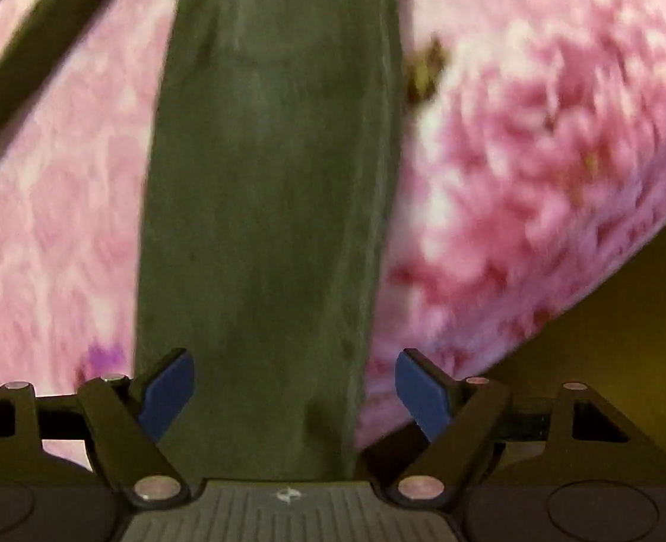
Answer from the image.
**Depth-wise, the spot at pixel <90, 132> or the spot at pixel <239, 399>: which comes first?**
spot at pixel <239, 399>

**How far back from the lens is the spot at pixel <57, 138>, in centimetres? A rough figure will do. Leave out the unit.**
35

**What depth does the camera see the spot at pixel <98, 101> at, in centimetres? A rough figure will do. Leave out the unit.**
33

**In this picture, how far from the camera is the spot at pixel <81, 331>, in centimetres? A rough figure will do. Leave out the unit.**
29

